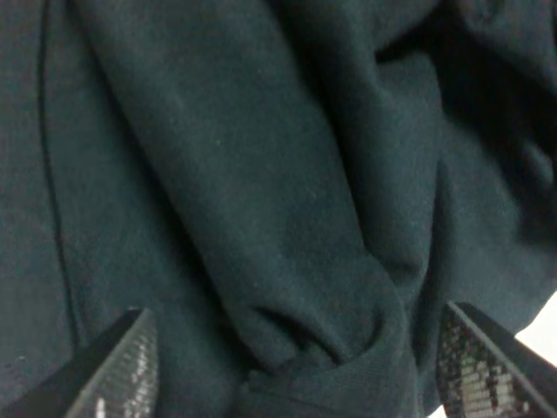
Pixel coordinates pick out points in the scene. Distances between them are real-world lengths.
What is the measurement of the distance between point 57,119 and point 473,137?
140 mm

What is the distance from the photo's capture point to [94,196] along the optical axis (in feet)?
0.551

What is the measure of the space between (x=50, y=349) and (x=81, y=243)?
3.5 cm

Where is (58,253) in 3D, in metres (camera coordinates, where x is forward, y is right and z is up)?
(0.168, -0.070, -0.014)

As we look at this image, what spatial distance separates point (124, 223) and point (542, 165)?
145 millimetres

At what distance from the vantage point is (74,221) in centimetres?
16.7

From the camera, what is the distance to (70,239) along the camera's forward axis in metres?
0.168

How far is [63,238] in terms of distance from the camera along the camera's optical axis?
0.167m

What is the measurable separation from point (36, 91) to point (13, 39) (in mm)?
16

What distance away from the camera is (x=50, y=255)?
167 mm

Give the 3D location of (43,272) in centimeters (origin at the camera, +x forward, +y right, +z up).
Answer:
(16.7, -7.4, -2.0)

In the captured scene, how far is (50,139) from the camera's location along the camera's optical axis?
0.538 ft

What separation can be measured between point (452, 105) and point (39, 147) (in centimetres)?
13.7

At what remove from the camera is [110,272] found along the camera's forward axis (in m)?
0.170

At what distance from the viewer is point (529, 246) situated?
197 millimetres

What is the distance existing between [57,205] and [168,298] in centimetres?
4.5

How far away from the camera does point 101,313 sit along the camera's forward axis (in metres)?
0.170

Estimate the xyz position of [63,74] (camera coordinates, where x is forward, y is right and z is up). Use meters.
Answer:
(0.162, -0.066, 0.041)
